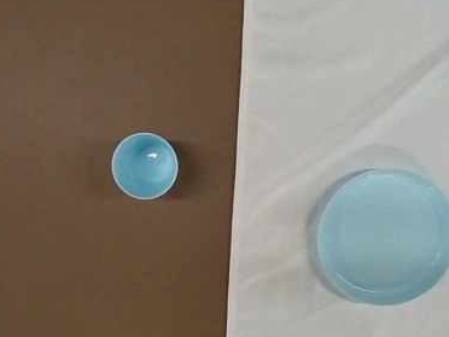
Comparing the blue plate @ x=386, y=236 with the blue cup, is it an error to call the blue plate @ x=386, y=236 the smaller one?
yes
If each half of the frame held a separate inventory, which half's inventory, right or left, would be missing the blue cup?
right
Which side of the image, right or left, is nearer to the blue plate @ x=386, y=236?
right
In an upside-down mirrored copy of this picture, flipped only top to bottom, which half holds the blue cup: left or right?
left
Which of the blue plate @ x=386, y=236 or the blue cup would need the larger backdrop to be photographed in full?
the blue plate
